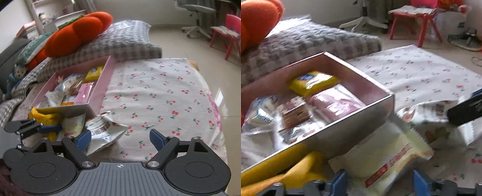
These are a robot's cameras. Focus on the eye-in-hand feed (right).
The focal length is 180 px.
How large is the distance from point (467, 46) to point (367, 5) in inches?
44.22

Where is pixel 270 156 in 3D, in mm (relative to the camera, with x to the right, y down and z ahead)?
(-79, 46, 139)

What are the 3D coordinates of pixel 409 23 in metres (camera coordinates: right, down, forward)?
(0.466, -0.787, 1.753)

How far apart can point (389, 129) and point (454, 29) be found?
164.0 centimetres

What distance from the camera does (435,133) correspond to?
0.566 feet

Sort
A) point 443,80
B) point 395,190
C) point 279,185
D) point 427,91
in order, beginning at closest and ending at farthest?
point 279,185 < point 395,190 < point 427,91 < point 443,80

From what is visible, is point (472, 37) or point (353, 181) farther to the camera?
point (472, 37)

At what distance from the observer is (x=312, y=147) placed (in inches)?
6.34

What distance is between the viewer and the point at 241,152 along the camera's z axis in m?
0.160

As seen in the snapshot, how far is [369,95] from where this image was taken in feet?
0.779

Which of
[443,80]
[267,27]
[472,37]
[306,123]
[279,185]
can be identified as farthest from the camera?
[472,37]

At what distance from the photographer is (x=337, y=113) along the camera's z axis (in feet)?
0.671

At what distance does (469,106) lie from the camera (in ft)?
0.461

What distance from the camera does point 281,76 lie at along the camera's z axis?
308mm

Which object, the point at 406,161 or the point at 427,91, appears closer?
the point at 406,161

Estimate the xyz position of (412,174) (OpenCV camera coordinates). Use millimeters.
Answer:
(48, 72, 158)

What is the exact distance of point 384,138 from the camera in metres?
0.172

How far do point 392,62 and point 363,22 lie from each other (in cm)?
162.1

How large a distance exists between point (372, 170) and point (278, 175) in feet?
0.294

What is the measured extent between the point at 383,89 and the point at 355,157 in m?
0.082

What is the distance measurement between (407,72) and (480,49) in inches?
53.50

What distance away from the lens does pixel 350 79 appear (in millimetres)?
274

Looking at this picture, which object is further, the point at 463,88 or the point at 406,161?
the point at 463,88
